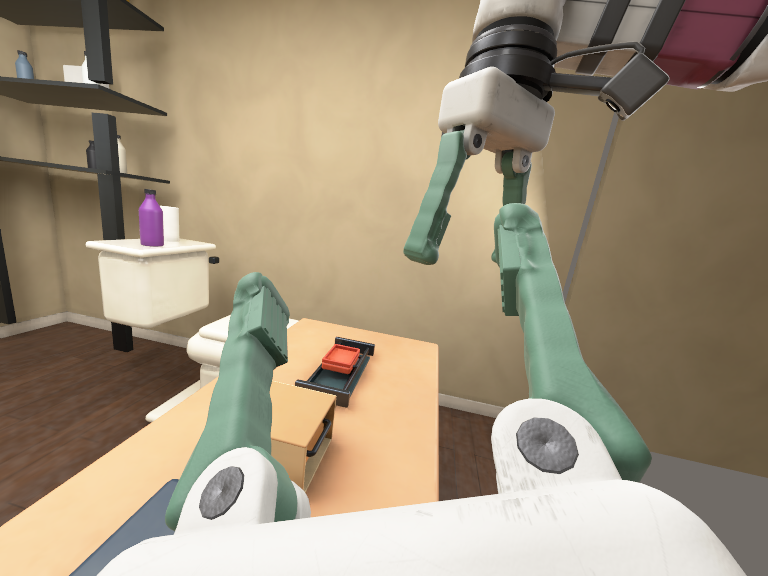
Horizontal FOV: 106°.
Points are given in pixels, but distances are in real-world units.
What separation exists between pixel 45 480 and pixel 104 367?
910mm

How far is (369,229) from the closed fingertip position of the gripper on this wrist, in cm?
171.7

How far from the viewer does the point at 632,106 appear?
172 millimetres

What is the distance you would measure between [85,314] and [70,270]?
366 mm

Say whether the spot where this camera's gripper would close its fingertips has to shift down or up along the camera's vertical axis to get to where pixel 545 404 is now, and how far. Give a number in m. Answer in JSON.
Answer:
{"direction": "down", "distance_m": 0.033}

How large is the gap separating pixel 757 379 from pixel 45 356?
4.294 m

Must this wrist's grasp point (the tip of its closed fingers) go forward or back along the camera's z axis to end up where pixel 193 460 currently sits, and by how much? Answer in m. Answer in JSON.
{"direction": "back", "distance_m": 0.065}

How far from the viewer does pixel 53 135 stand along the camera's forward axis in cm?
207.9

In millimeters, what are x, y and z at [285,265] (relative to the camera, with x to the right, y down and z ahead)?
(-666, -152, 1966)

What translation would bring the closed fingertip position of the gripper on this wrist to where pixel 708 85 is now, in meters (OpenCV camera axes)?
(0.270, -0.157, 0.105)

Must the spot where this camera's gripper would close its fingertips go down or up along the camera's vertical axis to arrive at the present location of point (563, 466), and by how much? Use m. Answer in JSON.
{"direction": "down", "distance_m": 0.039}

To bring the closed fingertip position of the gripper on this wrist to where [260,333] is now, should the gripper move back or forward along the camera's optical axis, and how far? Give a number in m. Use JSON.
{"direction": "back", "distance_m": 0.029}

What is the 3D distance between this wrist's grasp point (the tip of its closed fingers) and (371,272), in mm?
1737

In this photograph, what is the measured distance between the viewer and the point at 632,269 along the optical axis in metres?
1.598

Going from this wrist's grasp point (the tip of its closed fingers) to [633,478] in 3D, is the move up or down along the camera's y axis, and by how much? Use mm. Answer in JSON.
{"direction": "down", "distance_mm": 44}

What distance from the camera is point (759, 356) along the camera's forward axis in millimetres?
1576

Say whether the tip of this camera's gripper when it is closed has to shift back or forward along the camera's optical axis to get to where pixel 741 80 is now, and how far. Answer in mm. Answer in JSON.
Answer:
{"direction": "forward", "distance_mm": 72}

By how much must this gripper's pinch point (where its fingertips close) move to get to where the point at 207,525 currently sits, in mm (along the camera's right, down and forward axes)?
(-33, 56, -80)

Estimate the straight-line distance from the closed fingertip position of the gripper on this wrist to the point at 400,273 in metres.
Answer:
1.706

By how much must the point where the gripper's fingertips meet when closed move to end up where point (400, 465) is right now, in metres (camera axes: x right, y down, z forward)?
(0.028, 0.304, 0.345)
